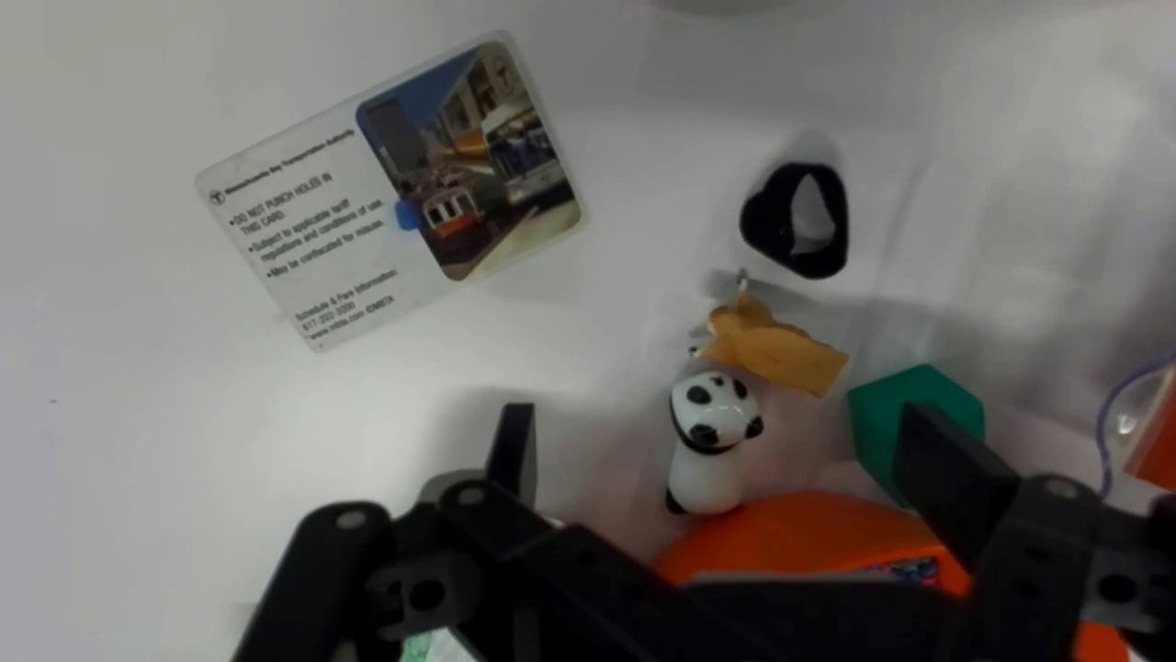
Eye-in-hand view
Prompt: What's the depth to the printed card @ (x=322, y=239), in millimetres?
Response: 176 mm.

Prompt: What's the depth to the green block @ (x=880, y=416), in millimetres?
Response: 206 mm.

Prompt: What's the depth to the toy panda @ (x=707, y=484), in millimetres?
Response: 210 mm.

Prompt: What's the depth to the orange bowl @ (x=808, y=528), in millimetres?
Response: 204 mm.

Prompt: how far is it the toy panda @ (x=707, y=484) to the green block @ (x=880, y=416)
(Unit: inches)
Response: 2.2 in.

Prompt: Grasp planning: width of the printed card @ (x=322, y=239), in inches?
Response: 2.1 in.

